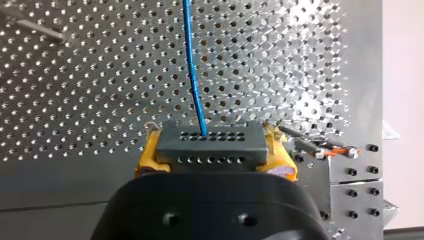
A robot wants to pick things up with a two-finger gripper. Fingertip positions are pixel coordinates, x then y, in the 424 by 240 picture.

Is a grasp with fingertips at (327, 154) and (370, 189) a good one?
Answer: No

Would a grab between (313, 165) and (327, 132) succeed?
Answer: Yes

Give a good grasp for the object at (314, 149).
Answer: [[302, 132], [348, 165]]

